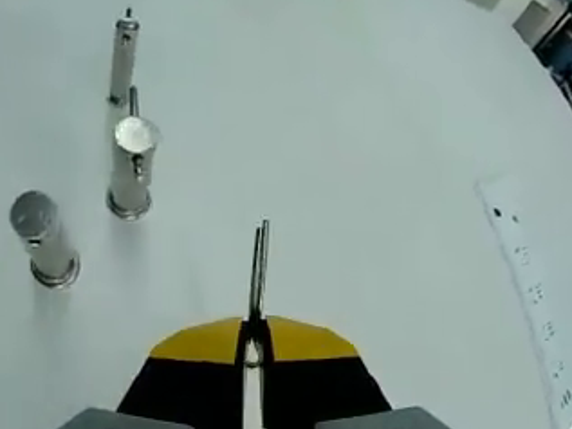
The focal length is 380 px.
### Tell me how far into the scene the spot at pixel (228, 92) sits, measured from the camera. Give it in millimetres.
271 mm

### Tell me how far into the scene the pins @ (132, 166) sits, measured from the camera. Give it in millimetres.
155 mm

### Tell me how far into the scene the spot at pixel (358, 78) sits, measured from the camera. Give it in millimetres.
348 mm

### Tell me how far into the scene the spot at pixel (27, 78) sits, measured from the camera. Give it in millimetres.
204 mm

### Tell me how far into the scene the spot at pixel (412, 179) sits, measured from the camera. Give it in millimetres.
312 mm

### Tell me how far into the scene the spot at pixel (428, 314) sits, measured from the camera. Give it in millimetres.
257 mm

